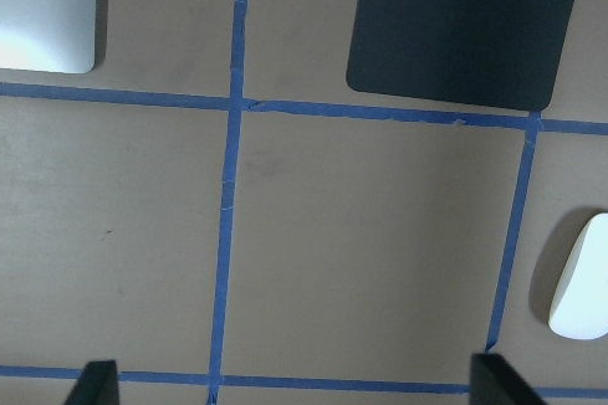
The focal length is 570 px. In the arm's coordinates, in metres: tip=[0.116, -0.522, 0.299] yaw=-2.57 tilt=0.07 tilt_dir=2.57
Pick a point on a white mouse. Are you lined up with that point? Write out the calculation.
White mouse: at (597, 286)
Going straight down, the gripper lands at: (252, 174)
Offset right in the image ≈ 0.287 m
Offset up in the image ≈ -0.100 m
Image right, in the arm's axes = (cos(yaw), sin(yaw)) = (cos(-2.57), sin(-2.57)) = (-0.841, -0.541)
Image up, in the arm's axes = (-sin(yaw), cos(yaw)) = (0.541, -0.841)
Move = offset right · image right + offset up · image up = 0.287 · (-0.841, -0.541) + (-0.100) · (0.541, -0.841) = (-0.295, -0.071) m
Goal = tip + move = (0.116, -0.522) + (-0.295, -0.071) = (-0.179, -0.593) m
Distance to move = √((-0.295)² + (-0.071)²) = 0.303 m
Lined up (within 0.02 m)? 0.303 ≥ 0.02, so no
